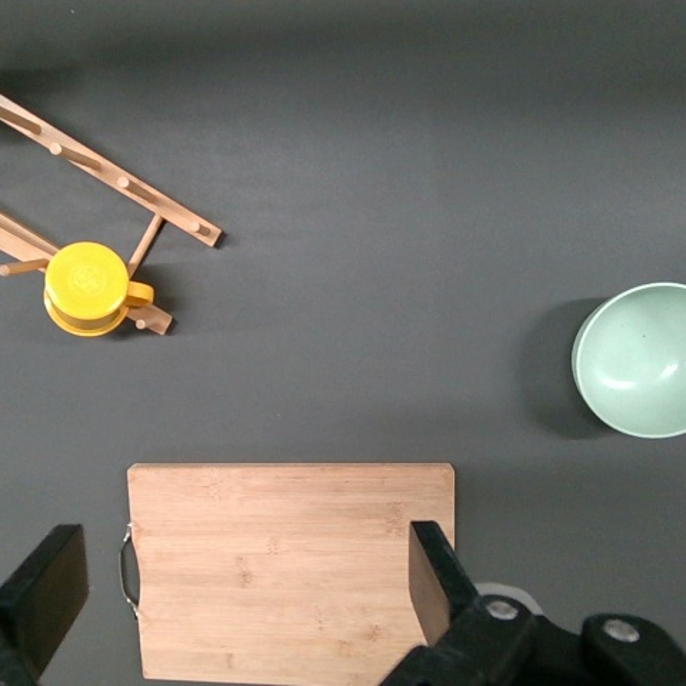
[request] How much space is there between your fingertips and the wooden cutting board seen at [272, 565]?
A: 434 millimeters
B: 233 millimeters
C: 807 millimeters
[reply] A
